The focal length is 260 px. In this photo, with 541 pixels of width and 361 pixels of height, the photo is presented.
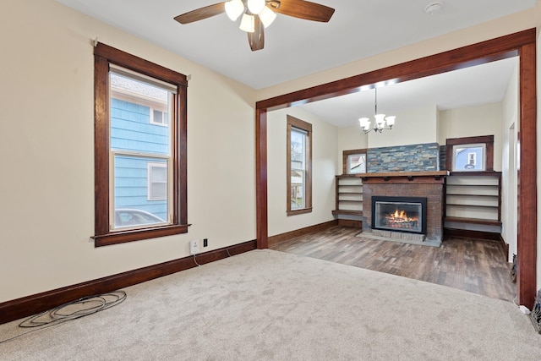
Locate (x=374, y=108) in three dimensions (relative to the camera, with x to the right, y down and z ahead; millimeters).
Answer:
(2168, -1504, 5422)

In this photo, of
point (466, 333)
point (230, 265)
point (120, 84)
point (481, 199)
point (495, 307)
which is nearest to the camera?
point (466, 333)

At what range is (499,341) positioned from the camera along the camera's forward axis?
1.78 m

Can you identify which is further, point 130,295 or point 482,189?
point 482,189

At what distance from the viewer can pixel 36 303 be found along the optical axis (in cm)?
211

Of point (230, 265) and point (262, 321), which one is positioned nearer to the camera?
point (262, 321)

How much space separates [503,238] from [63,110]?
6.63 meters

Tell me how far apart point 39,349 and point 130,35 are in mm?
2847

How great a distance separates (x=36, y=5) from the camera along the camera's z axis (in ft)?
7.10

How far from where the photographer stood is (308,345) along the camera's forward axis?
1720mm

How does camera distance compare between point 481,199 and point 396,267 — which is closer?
point 396,267

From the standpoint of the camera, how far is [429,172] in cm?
500

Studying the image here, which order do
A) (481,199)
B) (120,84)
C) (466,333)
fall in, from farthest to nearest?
(481,199), (120,84), (466,333)

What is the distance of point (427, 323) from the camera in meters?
2.00

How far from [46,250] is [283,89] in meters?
3.40

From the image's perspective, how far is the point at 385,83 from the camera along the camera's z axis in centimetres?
307

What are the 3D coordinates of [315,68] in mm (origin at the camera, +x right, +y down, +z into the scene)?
(603, -1498, 3451)

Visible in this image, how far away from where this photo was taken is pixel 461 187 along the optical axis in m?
5.38

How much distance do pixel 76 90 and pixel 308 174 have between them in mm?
4422

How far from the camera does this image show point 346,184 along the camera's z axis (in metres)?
6.92

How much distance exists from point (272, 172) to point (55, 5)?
348cm

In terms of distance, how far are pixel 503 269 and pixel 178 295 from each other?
396cm

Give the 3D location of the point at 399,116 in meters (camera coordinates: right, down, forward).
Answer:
(2.84, -1.42, 5.71)
